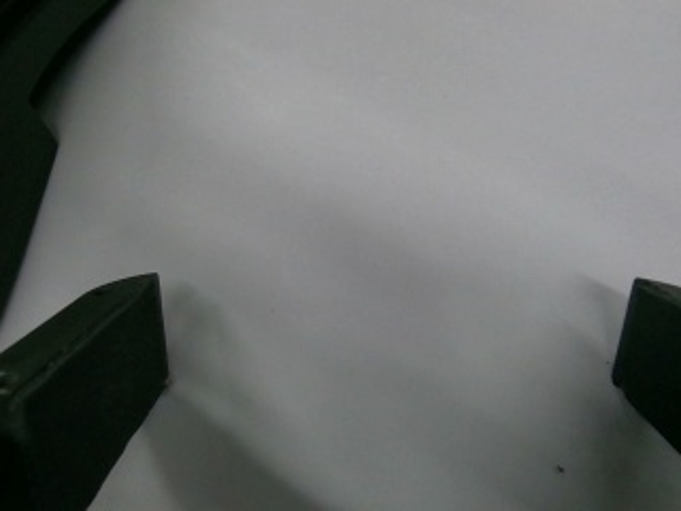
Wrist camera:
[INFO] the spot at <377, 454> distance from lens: 12 cm
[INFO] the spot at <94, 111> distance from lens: 15 cm
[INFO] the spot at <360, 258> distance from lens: 13 cm
